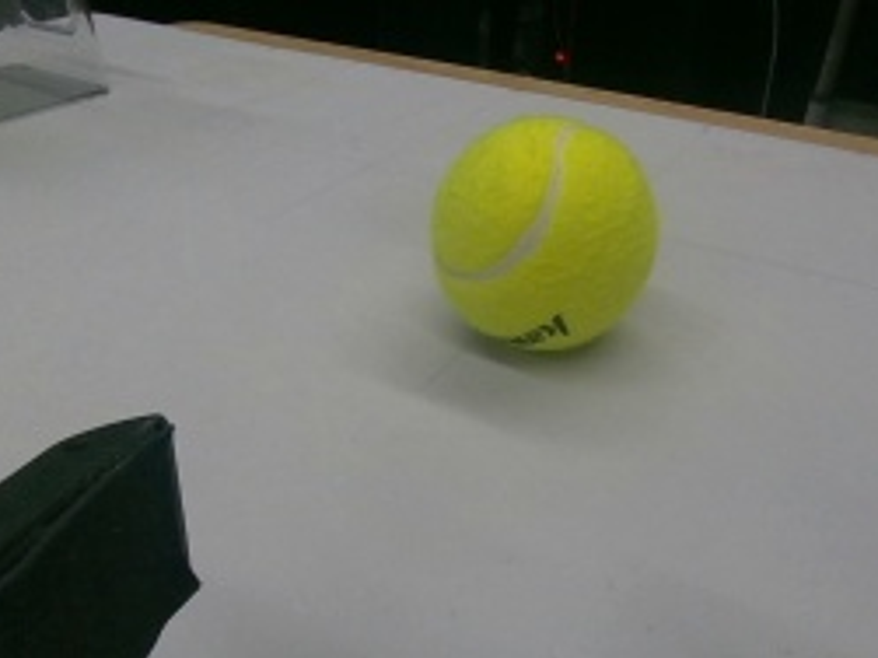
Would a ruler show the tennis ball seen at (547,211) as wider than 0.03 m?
Yes.
